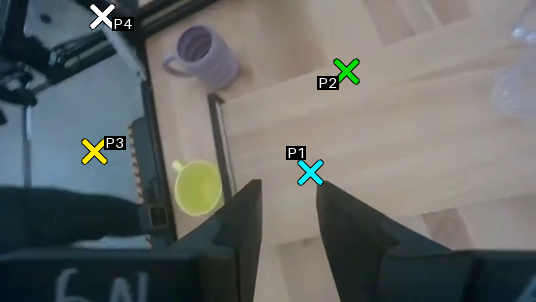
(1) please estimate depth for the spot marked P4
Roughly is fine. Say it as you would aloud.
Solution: five hundred sixty-four millimetres
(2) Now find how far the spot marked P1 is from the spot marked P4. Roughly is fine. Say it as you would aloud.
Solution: five hundred fifty-three millimetres
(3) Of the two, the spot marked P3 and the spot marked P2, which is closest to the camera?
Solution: the spot marked P2
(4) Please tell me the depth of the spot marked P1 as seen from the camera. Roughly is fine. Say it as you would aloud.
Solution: three hundred thirty-three millimetres
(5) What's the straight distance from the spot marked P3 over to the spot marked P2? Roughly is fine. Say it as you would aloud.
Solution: one thousand seven hundred seventy-six millimetres
